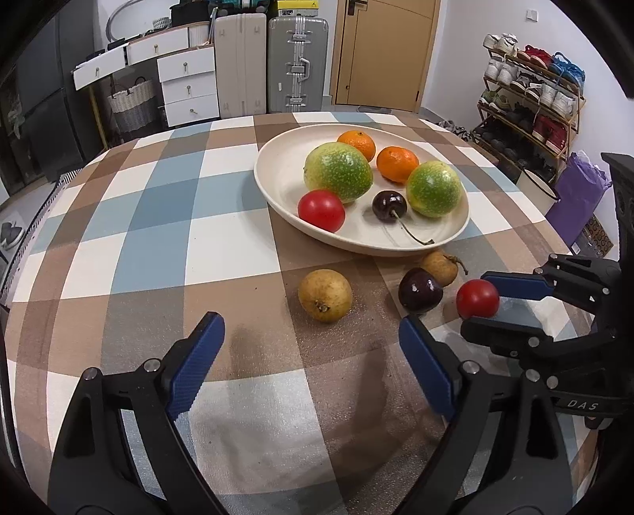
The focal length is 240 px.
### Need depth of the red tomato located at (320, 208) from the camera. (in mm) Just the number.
154

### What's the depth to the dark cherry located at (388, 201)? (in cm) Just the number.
17.4

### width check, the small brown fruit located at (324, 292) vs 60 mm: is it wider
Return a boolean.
false

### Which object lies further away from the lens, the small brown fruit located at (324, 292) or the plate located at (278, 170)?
plate

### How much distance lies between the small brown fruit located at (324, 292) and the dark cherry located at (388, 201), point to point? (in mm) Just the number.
95

